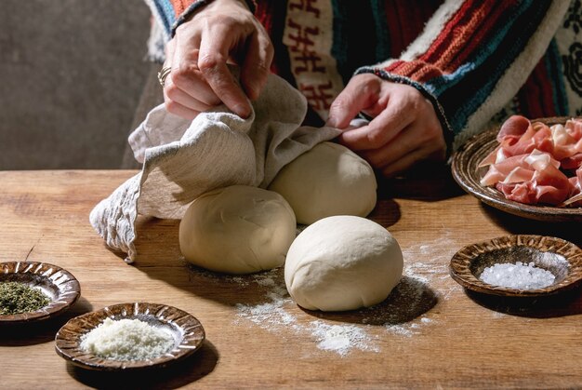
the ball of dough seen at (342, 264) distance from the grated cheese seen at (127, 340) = 20.6 cm
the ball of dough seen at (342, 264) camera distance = 105.3 cm
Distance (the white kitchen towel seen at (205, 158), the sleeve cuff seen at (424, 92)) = 30.9 cm
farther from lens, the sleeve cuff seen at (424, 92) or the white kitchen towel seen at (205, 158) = the sleeve cuff
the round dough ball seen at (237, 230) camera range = 113.0 cm
